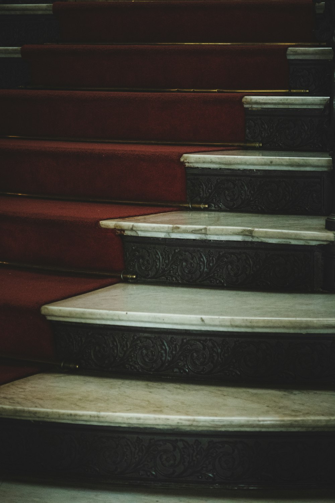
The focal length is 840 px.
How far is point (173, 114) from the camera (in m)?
2.905
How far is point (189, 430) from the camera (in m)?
2.108
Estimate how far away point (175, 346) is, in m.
2.275
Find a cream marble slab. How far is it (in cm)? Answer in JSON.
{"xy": [258, 160], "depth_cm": 258.3}
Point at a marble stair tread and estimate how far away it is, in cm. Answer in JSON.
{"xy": [285, 102], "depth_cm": 276.2}
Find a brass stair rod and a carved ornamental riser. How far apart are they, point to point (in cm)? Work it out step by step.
Brass stair rod: pixel (159, 89), depth ≈ 310.7 cm
Carved ornamental riser: pixel (224, 263), depth ≈ 244.5 cm
Offset in the image plane ≈ 66.0 cm
Depth offset = 310.7 - 244.5 = 66.2 cm
Distance = √(offset in the image plane² + depth offset²) = √(66.0² + 66.2²) = 93.5 cm
